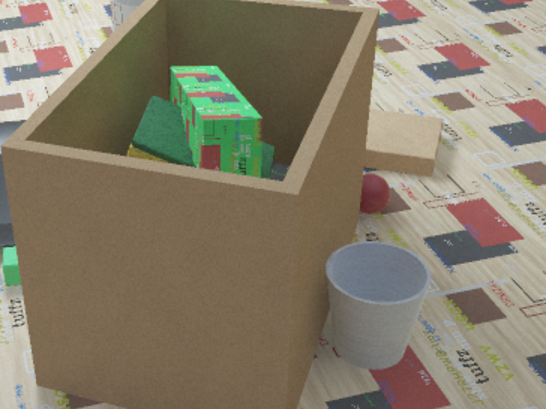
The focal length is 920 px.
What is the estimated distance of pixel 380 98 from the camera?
3.738 feet

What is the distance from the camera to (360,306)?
27.71 inches

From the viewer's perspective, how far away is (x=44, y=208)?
0.613 metres

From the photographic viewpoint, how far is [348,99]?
2.309ft

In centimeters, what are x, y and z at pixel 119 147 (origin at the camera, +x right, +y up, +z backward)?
(-13.0, 4.8, -77.5)

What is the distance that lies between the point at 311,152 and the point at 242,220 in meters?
0.065

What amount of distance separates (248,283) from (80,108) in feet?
0.639

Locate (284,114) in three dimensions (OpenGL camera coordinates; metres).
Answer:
(0.010, 0.083, -0.862)

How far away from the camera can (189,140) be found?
0.687 metres

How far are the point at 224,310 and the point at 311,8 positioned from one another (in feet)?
1.002

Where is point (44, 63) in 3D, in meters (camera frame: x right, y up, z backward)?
(-0.303, 0.188, -1.204)

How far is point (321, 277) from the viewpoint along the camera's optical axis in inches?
28.52

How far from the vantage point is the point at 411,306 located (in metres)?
0.709

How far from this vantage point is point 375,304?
698mm

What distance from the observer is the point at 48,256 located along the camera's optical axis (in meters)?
0.636
